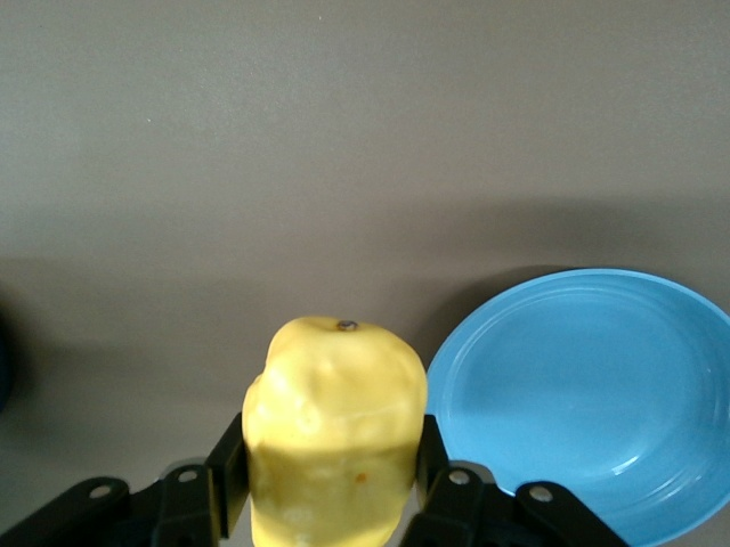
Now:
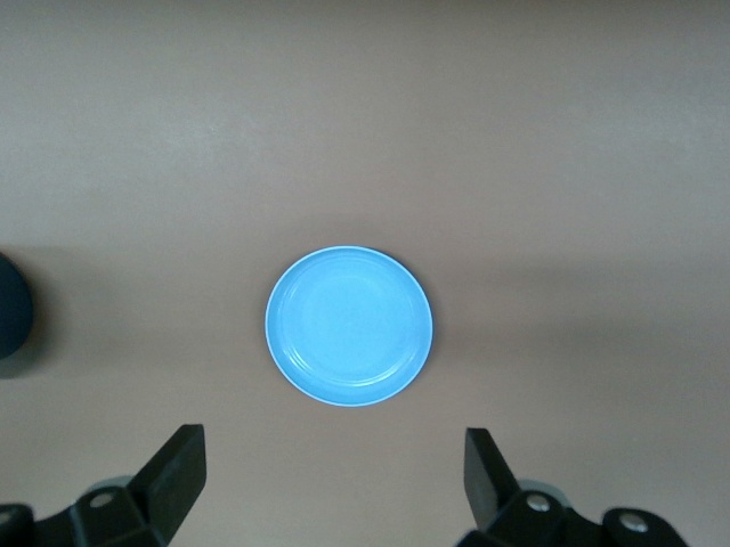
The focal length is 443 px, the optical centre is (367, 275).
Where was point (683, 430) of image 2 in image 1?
out of view
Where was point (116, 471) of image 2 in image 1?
out of view
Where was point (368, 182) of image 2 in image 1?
[649, 132]
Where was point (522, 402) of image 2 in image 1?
out of view
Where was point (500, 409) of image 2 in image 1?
out of view
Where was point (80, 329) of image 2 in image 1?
[86, 391]
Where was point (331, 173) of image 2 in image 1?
[569, 113]
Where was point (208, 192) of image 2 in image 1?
[311, 151]
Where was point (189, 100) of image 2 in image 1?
out of view
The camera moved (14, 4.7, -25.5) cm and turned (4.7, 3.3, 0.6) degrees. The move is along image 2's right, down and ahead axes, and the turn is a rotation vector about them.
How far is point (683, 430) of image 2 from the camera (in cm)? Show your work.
Same point in image 1: out of view, so can't triangulate
Estimated depth ≈ 54.1 cm
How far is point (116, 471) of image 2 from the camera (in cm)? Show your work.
Same point in image 1: out of view, so can't triangulate
Estimated depth ≈ 60.6 cm
